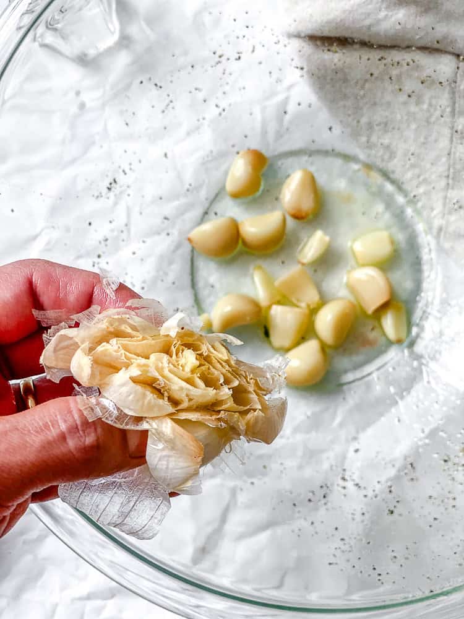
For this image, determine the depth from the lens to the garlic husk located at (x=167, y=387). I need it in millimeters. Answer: 249mm.
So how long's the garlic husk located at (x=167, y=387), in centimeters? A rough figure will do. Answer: 7cm.
